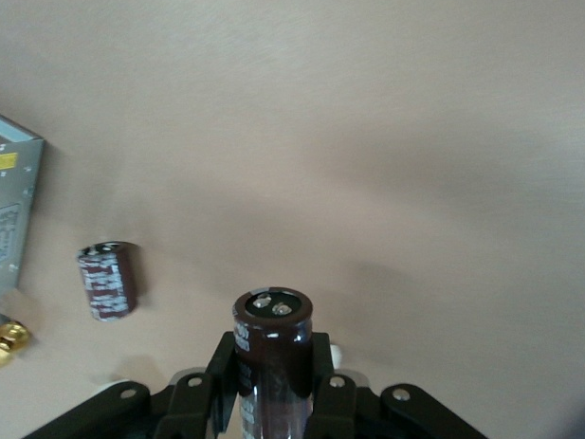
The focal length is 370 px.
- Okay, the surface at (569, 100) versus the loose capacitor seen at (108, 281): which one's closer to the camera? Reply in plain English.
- It looks like the surface at (569, 100) is nearer.
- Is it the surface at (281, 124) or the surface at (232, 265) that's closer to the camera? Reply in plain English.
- Going with the surface at (281, 124).
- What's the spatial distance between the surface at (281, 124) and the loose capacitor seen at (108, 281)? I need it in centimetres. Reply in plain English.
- ~14.7 centimetres
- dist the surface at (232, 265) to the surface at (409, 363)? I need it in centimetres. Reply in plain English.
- Looks like 13.2 centimetres.
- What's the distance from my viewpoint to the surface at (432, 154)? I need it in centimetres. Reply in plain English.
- 19.5 centimetres.
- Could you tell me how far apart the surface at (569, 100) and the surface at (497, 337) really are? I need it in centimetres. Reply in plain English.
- The distance is about 13.7 centimetres.
